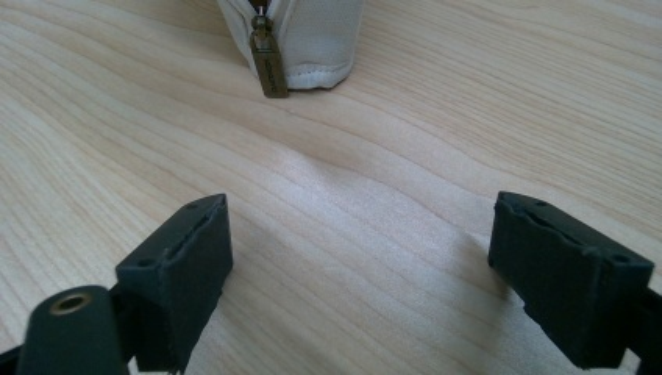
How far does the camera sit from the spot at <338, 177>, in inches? 4.6 in.
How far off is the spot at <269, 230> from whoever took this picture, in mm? 107 mm.
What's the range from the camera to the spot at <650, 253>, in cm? 10.2 cm.
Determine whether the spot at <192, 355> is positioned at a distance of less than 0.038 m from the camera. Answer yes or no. No.
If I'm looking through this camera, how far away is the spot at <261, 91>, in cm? 13.6 cm.
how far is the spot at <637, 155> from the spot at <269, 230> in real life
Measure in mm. 132 mm.
